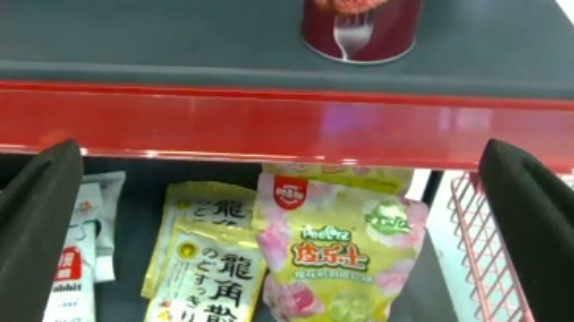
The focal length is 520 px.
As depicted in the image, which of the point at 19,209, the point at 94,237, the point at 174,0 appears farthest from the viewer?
the point at 94,237

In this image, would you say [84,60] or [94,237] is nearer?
[84,60]

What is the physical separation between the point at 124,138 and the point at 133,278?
0.413 meters

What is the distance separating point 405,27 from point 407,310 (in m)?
0.460

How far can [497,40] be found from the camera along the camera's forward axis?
31.0 centimetres

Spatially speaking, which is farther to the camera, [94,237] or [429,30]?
[94,237]

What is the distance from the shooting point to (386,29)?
272 millimetres

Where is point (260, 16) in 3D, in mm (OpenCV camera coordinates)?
(-17, -89, 319)

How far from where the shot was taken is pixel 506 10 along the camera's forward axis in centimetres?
33.6

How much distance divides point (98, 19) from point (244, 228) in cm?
42.0

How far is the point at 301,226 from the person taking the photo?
531 mm

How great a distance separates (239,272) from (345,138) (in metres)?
0.395

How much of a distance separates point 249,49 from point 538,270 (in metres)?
0.215

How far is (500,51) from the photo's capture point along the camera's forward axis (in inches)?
11.83

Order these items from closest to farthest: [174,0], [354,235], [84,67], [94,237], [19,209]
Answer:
[19,209]
[84,67]
[174,0]
[354,235]
[94,237]

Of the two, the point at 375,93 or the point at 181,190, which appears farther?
the point at 181,190

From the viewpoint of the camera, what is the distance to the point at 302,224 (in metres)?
0.531

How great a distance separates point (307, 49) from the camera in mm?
293

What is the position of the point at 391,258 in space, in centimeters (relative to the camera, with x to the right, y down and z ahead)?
(10.2, 9.7, 52.2)

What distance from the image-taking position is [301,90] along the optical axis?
275 millimetres

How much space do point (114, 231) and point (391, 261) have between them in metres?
0.378

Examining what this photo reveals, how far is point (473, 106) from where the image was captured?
281 millimetres

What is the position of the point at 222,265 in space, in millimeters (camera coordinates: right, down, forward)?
(-82, 132, 637)
